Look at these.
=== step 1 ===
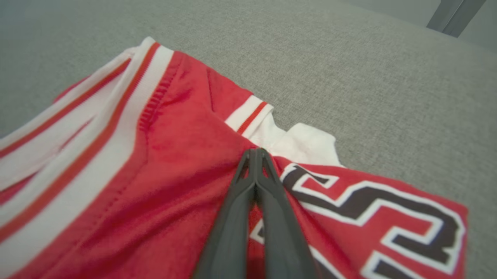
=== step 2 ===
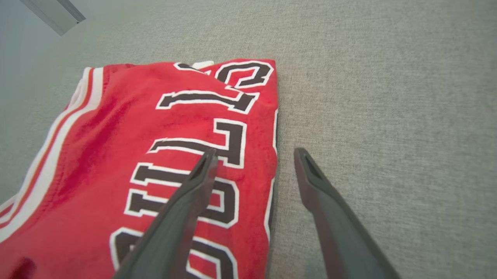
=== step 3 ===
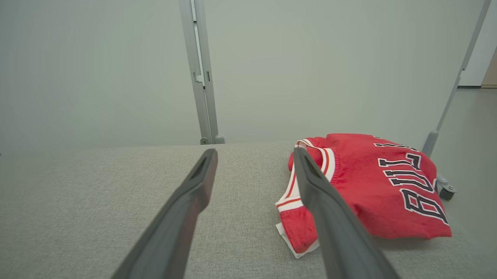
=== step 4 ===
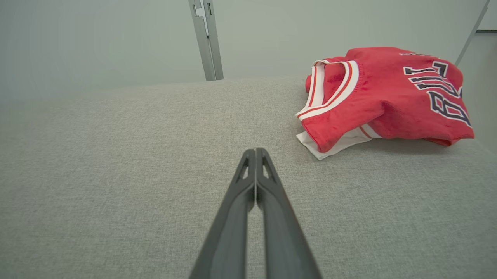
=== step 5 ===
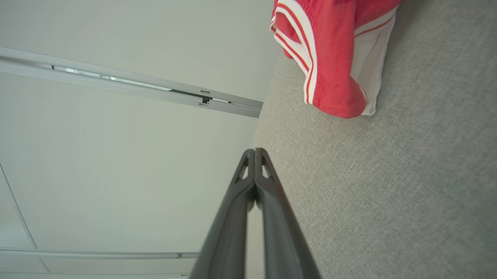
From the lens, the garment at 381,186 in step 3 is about 9in away.
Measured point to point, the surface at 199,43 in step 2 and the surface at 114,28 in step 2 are 8in apart.
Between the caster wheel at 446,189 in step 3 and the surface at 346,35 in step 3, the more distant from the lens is the caster wheel at 446,189 in step 3.
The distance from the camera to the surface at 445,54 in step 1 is 5in.
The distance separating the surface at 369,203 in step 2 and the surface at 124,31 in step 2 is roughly 14in.
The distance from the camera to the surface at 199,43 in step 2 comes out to 8in.
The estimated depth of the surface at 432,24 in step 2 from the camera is 5in.
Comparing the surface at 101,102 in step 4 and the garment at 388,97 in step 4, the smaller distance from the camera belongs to the garment at 388,97 in step 4.
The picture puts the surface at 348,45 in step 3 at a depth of 23in.
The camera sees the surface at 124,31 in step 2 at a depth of 11in.
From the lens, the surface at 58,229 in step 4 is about 7in away.
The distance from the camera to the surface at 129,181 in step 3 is 13in.
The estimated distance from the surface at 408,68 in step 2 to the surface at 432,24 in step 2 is 2in.
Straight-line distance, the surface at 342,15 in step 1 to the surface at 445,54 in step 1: 3in.
